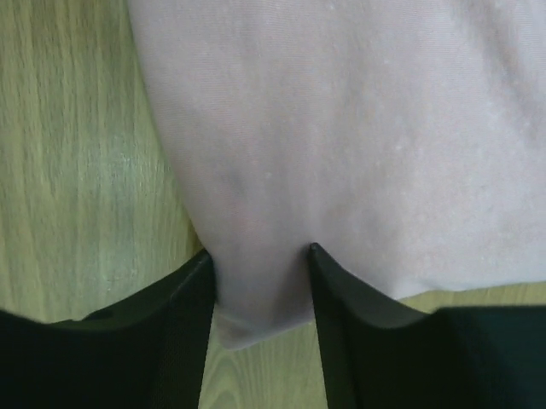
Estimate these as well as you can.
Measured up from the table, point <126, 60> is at 0 cm.
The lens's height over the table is 15 cm.
